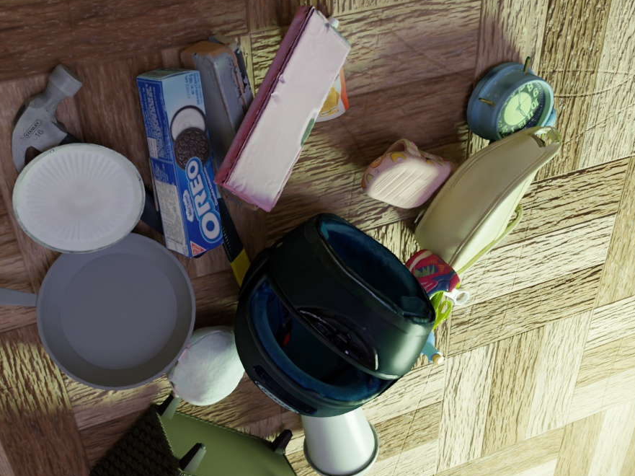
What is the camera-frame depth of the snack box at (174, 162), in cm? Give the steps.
Edge pixels: (165, 69), (195, 257)
True size across the view: about 23.3 cm
Size in pixels = sqrt((195 - 165)^2 + (257 - 69)^2) = 190 px
Focal length: about 660 px
Distance from the camera = focal length * true size / size in pixels = 660 * 23.3 / 190 = 80.9 cm
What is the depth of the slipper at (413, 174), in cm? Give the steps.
Edge pixels: (373, 160), (435, 192)
True size across the view: about 9.8 cm
Size in pixels = sqrt((435 - 373)^2 + (192 - 160)^2) = 70 px
Distance from the camera = focal length * true size / size in pixels = 660 * 9.8 / 70 = 92.4 cm
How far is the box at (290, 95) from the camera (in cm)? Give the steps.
Edge pixels: (330, 19), (239, 200)
True size across the view: about 24.0 cm
Size in pixels = sqrt((330 - 239)^2 + (200 - 19)^2) = 203 px
Distance from the camera = focal length * true size / size in pixels = 660 * 24.0 / 203 = 78.0 cm
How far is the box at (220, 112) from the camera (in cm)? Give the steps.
Edge pixels: (186, 48), (223, 161)
True size across the view: about 14.7 cm
Size in pixels = sqrt((223 - 186)^2 + (161 - 48)^2) = 119 px
Distance from the camera = focal length * true size / size in pixels = 660 * 14.7 / 119 = 81.5 cm
